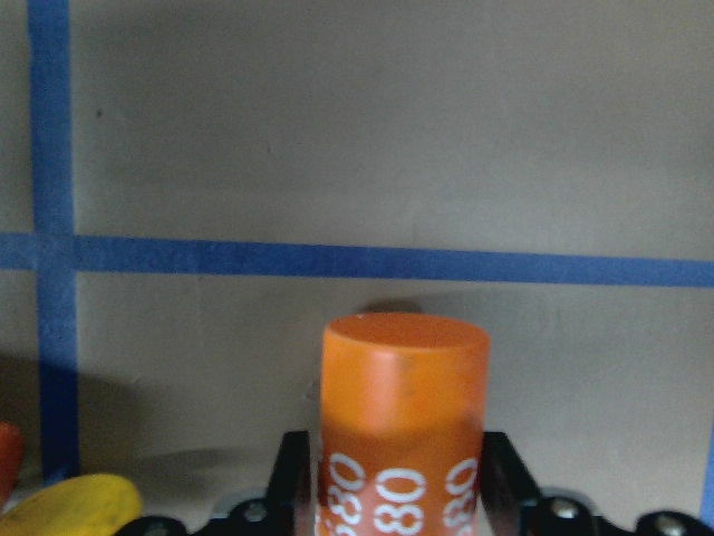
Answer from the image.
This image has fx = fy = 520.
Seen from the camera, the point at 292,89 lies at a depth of 0.153 m.
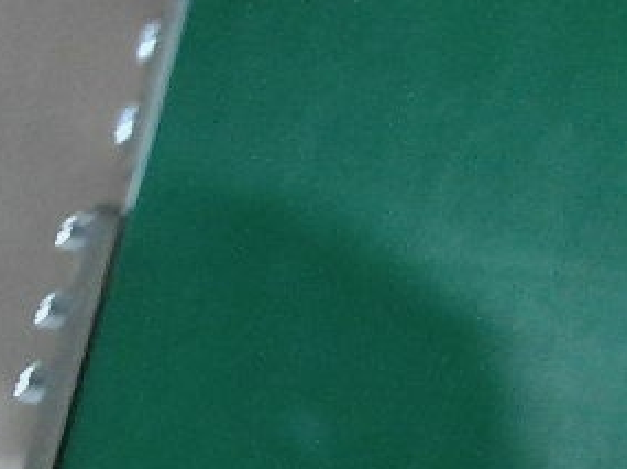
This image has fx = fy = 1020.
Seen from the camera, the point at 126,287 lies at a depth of 0.173 m.
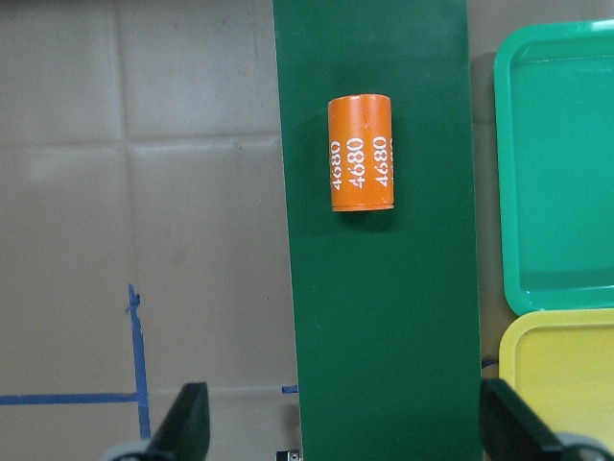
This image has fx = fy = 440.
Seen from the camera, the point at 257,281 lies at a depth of 0.428 m.
